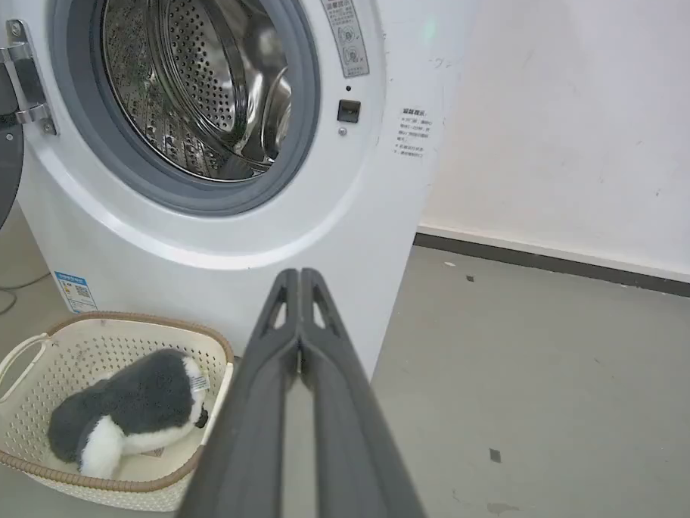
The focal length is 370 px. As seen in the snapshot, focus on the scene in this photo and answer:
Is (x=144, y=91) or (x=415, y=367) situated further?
(x=415, y=367)

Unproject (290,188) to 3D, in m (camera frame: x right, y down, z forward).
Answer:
(-0.068, -0.089, 0.465)

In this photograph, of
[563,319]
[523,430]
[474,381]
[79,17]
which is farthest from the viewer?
[563,319]

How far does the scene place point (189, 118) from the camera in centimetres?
73.7

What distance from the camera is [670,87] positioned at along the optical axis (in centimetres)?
77.3

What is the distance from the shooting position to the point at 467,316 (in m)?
0.887

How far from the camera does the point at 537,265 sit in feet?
3.449

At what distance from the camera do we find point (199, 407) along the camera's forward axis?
51.3cm

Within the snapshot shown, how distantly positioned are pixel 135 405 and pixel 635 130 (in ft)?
3.468

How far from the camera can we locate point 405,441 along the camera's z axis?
629 millimetres

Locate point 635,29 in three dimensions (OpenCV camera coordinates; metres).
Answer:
(0.530, -0.421, 0.725)

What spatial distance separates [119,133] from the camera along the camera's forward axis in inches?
19.72

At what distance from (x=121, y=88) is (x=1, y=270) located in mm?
658

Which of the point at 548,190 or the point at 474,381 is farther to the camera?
the point at 548,190

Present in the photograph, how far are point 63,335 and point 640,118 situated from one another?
3.763 feet

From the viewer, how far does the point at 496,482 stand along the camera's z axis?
0.598 meters

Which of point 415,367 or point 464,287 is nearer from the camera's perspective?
point 415,367

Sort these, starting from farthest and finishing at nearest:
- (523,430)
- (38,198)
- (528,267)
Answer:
(528,267) > (523,430) > (38,198)

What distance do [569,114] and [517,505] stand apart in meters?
0.741

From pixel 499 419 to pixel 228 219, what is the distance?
57.7 cm

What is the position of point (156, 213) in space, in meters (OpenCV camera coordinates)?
(-0.280, -0.067, 0.522)

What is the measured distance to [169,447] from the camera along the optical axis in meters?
0.516

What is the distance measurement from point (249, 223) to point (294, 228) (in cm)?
6.6
